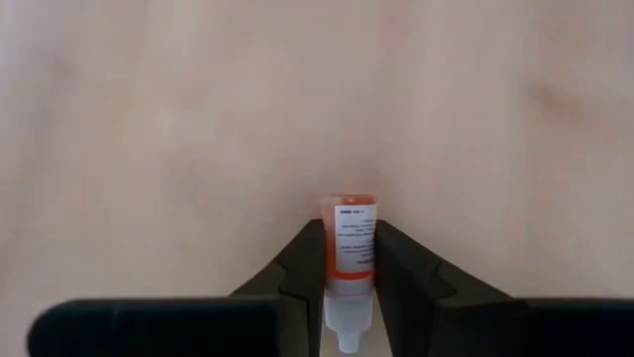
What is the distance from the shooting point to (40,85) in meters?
0.110

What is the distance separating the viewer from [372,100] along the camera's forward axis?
11.0cm

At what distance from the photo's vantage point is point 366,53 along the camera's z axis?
111 mm

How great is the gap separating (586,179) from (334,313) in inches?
3.81

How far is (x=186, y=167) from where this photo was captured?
10.8 cm

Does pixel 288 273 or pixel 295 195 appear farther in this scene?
pixel 295 195

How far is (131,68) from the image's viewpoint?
0.362 ft

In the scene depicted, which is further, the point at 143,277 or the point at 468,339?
the point at 143,277

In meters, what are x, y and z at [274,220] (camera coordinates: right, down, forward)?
(-0.015, 0.013, 0.107)

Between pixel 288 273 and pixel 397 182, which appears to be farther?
pixel 397 182

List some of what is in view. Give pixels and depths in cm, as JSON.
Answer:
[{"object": "small orange food-colouring tube", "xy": [349, 223], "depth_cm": 9.2}, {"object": "white cap", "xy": [347, 322], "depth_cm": 9.6}]

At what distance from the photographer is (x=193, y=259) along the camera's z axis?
0.106 metres

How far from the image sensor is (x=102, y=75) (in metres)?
0.110

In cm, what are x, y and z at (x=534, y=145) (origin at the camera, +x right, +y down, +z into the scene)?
(7.4, -1.2, 10.9)

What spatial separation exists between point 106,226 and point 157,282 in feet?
0.083

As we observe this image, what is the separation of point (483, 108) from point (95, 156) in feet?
0.440

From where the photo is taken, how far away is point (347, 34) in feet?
0.366

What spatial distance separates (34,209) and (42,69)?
0.048 m
